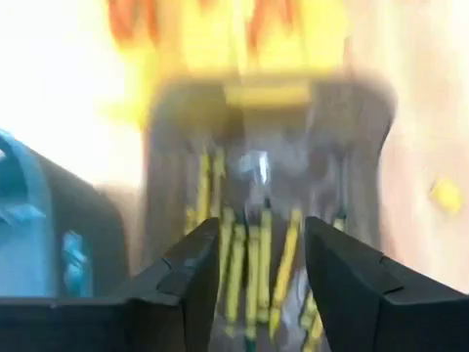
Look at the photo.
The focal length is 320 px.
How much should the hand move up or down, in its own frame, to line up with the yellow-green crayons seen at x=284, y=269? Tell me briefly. Move the gripper 8.7 cm down.
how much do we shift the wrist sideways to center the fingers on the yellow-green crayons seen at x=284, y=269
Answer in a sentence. I need to move sideways to line up with the yellow-green crayons seen at x=284, y=269, and the move is 2.6 cm right.
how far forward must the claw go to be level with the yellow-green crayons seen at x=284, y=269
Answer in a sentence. Counting only the direction the gripper points, the yellow-green crayons seen at x=284, y=269 is ahead of the jaw tips by 9.9 cm.
